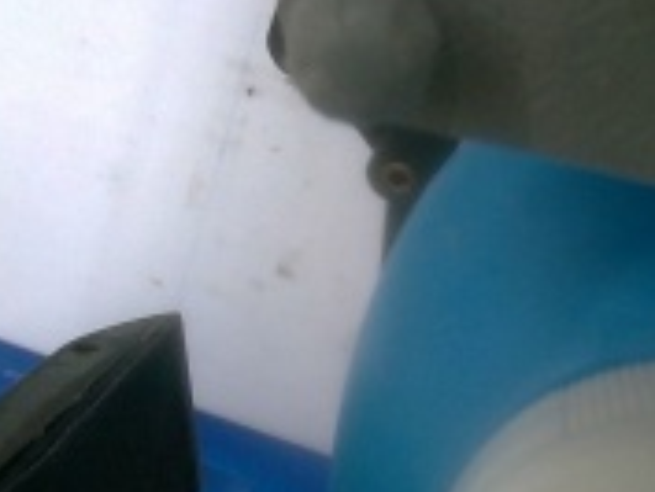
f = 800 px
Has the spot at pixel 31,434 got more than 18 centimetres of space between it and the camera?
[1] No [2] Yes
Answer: [1]
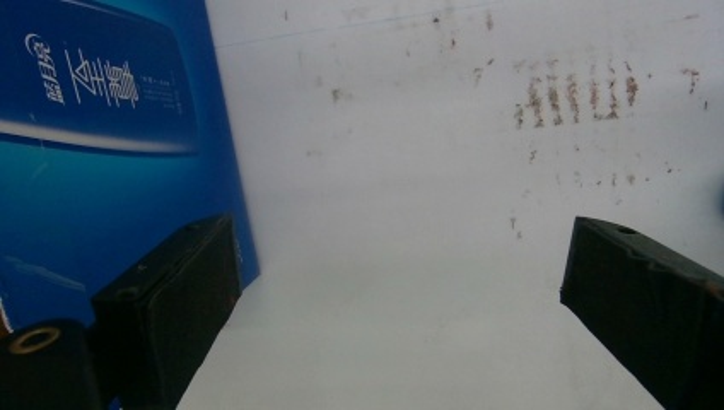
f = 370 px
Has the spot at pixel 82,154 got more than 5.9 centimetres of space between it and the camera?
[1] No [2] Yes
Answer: [2]
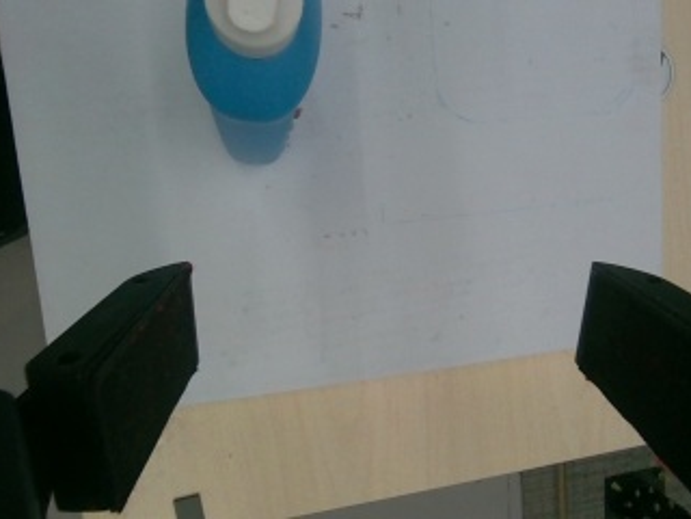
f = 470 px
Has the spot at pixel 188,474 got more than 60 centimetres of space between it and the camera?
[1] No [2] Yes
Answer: [1]
